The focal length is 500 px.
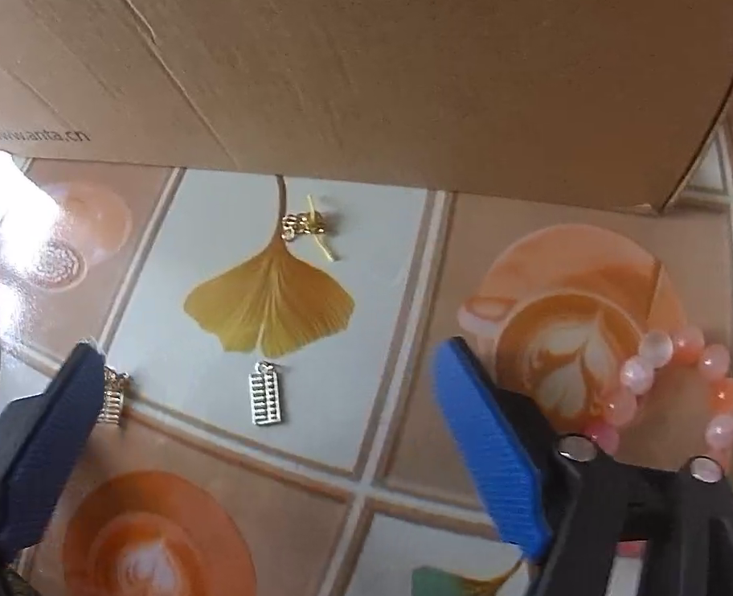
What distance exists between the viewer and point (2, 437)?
0.230ft

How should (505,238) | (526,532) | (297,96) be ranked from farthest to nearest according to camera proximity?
(505,238), (297,96), (526,532)

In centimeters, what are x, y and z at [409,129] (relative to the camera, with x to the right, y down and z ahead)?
(1.2, -4.1, 11.7)

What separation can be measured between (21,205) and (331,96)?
16.2 centimetres

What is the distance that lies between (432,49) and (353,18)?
0.67 inches

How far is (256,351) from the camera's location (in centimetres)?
13.8

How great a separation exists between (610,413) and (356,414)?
6.6 cm

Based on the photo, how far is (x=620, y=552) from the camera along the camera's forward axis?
101mm

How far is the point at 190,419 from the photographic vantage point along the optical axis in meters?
0.134

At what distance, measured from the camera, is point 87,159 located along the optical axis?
0.580 feet

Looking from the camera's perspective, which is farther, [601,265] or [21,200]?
[21,200]

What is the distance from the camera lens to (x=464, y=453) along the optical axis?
10.3cm

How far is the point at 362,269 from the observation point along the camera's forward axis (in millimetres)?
141

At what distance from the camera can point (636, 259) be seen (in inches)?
4.95

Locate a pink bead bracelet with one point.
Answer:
(674, 386)

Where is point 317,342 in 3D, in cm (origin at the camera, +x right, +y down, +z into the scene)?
(-1.3, 1.2, 13.6)

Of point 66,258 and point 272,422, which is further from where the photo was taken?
point 66,258

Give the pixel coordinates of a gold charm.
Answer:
[116, 398]

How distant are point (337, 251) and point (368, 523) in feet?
0.252
